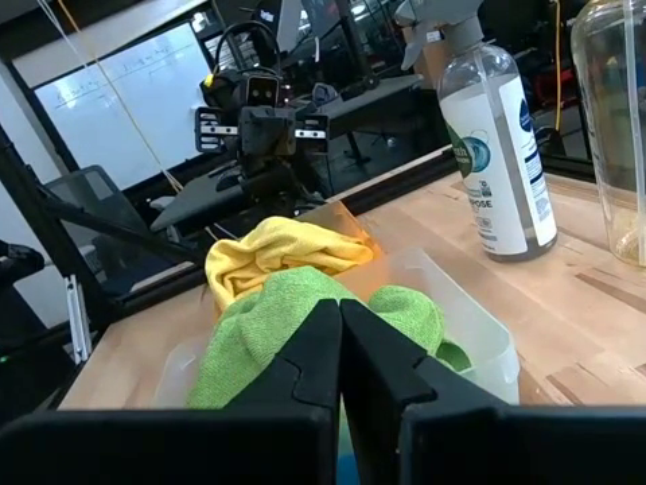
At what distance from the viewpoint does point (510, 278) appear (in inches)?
16.99

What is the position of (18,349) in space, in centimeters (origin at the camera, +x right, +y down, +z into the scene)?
(-47.1, 16.5, 64.6)

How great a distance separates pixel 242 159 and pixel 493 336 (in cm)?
45.3

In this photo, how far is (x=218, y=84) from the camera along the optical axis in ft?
2.011

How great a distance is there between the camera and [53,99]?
3.384 meters

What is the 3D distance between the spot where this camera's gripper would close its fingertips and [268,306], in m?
0.193

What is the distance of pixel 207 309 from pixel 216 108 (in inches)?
11.37

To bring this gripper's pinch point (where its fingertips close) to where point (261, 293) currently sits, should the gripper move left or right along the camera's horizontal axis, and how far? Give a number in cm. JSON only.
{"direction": "left", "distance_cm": 4.9}

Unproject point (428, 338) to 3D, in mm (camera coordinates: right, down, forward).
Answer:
(68, 62, 288)

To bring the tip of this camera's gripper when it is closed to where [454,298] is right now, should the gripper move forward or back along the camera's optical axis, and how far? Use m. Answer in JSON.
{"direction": "forward", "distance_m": 0.232}

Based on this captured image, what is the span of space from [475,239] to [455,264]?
59 mm

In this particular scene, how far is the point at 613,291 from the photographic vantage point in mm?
362

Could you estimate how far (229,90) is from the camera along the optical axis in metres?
0.618

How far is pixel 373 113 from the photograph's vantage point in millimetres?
1119

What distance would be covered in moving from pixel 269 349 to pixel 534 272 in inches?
10.87

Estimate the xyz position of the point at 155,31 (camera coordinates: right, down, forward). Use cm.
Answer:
(-136.9, -171.8, 349.0)

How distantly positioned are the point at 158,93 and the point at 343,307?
396.1 cm

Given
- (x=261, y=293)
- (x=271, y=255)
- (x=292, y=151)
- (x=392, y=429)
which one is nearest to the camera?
(x=392, y=429)

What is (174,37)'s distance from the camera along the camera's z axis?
3537mm

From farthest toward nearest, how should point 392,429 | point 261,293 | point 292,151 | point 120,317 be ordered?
point 120,317 → point 292,151 → point 261,293 → point 392,429

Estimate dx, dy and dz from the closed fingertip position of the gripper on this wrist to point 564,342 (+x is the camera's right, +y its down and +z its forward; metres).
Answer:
(0.173, 0.055, 0.222)

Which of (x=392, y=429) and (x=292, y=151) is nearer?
(x=392, y=429)

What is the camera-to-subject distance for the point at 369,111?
43.84 inches

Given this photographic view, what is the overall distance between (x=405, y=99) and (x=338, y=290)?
0.910 m

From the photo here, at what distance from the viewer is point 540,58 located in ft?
7.727

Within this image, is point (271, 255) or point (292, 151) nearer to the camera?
point (271, 255)

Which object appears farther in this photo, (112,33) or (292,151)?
(112,33)
